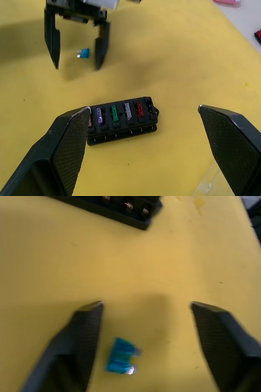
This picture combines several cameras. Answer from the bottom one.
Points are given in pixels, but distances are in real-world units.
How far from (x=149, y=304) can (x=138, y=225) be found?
0.210ft

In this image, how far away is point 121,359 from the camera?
8.8 centimetres

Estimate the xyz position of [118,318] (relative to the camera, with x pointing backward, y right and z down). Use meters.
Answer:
(-0.103, -0.007, 0.017)

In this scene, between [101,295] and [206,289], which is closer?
[101,295]

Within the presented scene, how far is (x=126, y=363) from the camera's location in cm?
8.8

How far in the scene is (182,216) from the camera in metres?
0.162

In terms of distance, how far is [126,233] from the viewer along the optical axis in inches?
5.09

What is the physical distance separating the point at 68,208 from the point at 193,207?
0.133 meters

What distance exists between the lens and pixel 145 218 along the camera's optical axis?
0.126 m

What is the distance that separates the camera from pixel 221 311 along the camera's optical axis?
76 mm

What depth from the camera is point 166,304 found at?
119 mm

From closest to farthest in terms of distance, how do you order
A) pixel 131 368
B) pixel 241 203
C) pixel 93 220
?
pixel 131 368 < pixel 93 220 < pixel 241 203

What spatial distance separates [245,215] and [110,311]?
0.770 feet

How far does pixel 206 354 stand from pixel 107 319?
0.059 metres

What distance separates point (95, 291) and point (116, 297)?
0.015 meters

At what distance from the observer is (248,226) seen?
20.9cm

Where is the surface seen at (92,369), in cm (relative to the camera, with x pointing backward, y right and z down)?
(-7.5, -1.7, 3.6)

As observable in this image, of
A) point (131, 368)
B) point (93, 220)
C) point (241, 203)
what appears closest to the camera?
point (131, 368)

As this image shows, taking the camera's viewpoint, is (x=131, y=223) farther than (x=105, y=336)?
Yes

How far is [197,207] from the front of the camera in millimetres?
177

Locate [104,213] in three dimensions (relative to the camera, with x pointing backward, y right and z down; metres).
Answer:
(-0.119, -0.019, -0.058)

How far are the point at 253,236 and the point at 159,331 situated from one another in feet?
0.643

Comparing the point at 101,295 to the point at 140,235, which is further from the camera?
the point at 140,235
